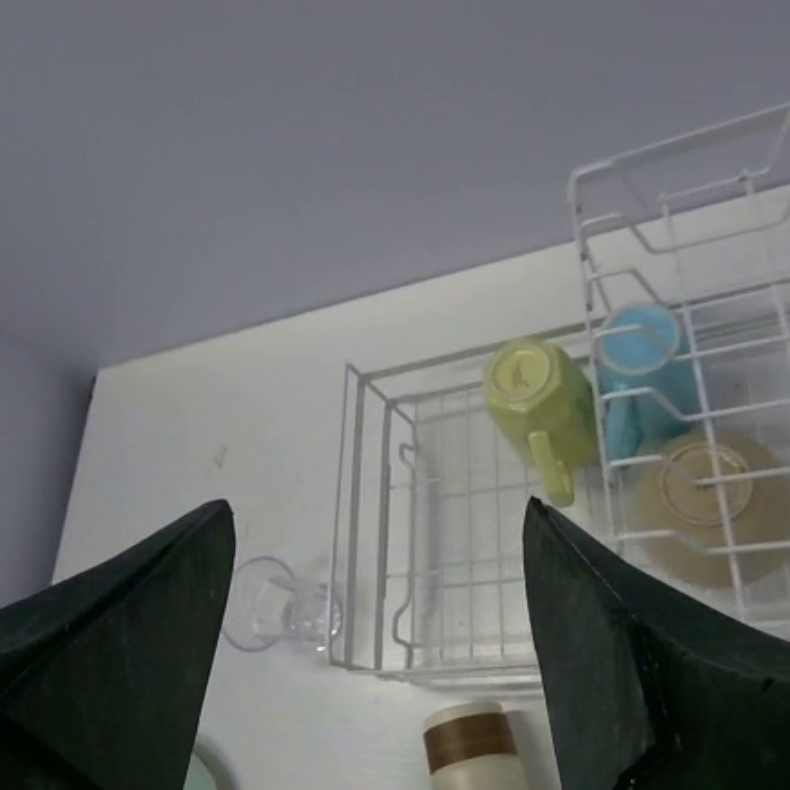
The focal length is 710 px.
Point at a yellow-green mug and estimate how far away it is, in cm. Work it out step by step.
Pixel: (540, 406)
Opposite edges: (511, 442), (589, 387)
Span in pixels = sqrt((589 - 511)**2 + (442 - 387)**2) = 95 px
True span ~ 7.1 cm
Distance from the camera = focal length * true span / span in pixels = 710 * 7.1 / 95 = 53.1 cm
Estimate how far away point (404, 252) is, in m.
0.764
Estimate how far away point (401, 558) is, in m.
0.680
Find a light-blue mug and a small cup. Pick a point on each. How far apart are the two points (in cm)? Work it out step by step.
Light-blue mug: pixel (642, 339), depth ~ 49.3 cm
Small cup: pixel (481, 787), depth ~ 50.3 cm
Gap in the image plane ~ 33.5 cm
Depth gap = 50.3 - 49.3 = 1.0 cm
Total distance = sqrt(gap in the image plane**2 + depth gap**2) = sqrt(33.5**2 + 1.0**2) = 33.5 cm
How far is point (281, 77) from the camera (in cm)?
56.7
